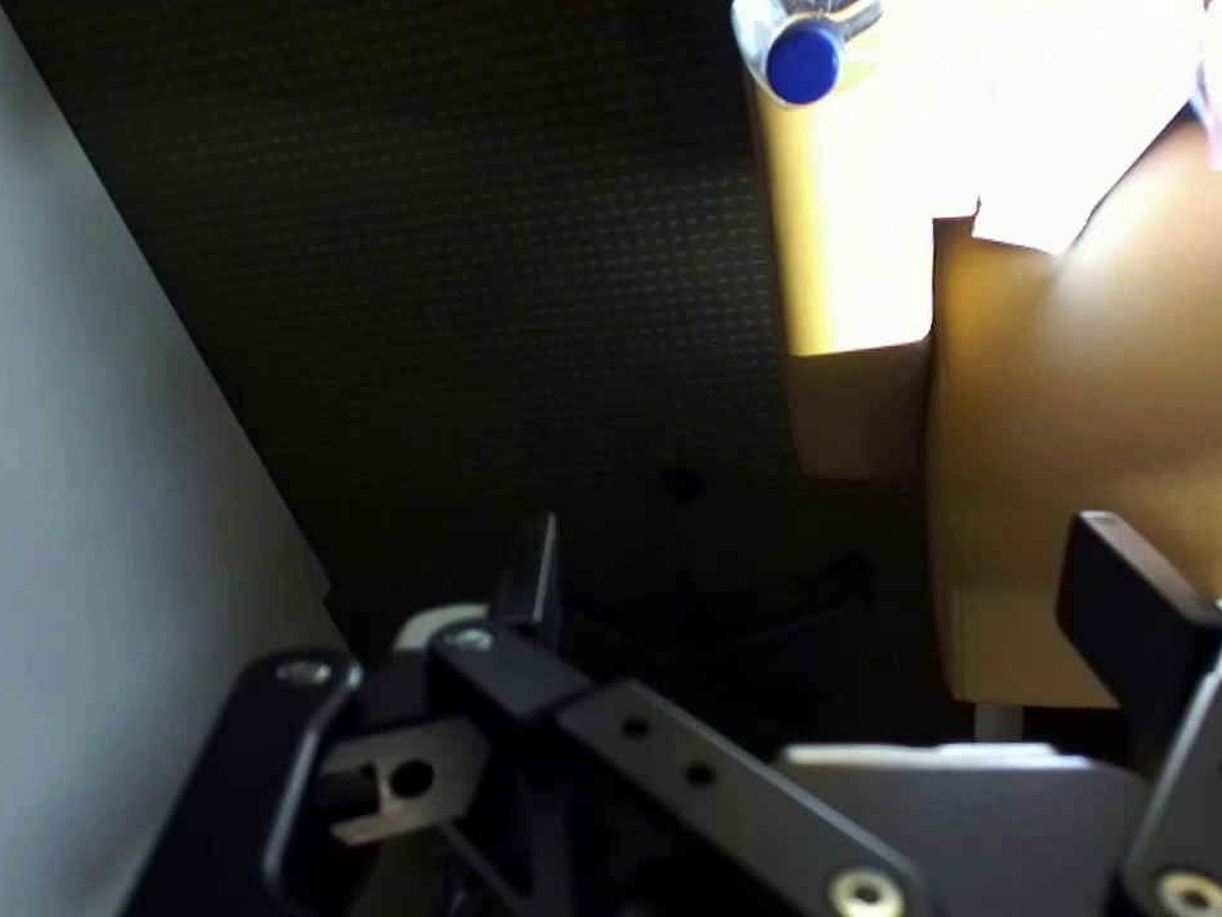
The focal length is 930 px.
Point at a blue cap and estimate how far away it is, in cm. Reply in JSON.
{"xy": [807, 49], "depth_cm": 36.7}
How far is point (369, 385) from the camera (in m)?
1.546
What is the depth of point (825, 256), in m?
0.614
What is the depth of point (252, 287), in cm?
145.9
